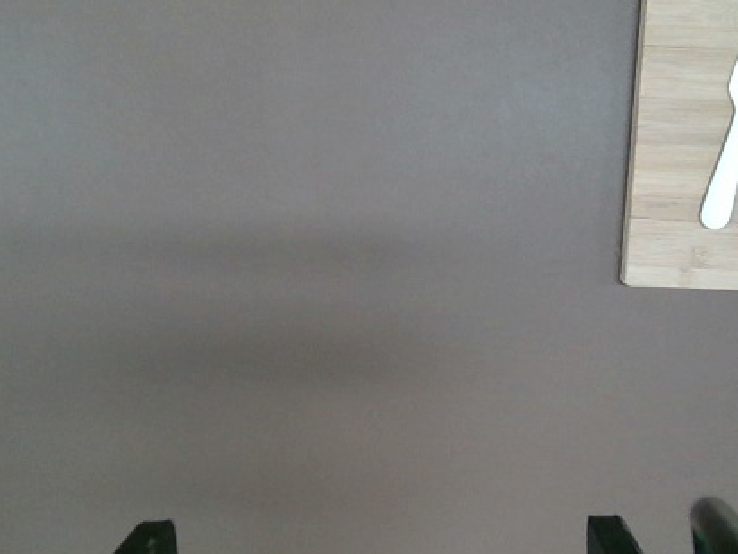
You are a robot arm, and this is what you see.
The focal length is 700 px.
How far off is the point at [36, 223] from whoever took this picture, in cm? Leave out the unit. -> 59.8
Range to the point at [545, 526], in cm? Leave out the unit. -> 59.3
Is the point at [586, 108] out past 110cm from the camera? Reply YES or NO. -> NO
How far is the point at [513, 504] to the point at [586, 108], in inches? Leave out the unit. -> 13.3
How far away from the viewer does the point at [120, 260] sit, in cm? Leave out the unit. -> 59.5
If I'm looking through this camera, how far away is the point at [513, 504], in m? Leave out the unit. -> 0.593
